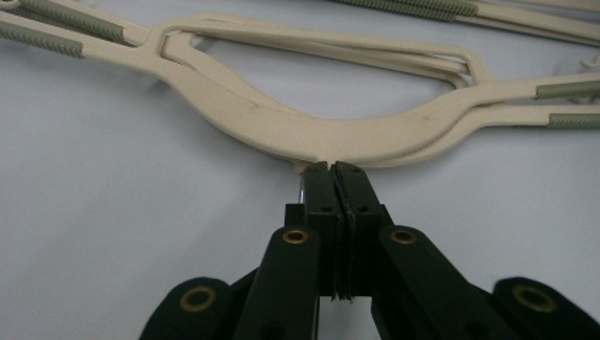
Query: Not the pixel distance, the real one: how far is the point at column 55, row 326 from the point at column 425, row 36?
Result: 21.2 centimeters
Query: the camera and the point at column 345, row 248 less than 4.3 centimeters apart? Reply YES or NO.
Result: NO
Query: hey which is further back, the point at column 55, row 326 or the point at column 518, row 82
Result: The point at column 518, row 82
Query: I'd like to know the distance between the point at column 106, row 36 and the point at column 345, row 248.
Result: 14.5 centimeters
Query: Am I right that the point at column 425, row 36 is closer to the camera than the point at column 106, row 36, or not? Reply YES or NO.
Result: NO
Query: What's the camera depth reading for the point at column 20, row 257?
Result: 10.3 centimeters
Query: Tell me the distance from the viewpoint to the point at column 116, row 258.
Result: 10.6 centimeters
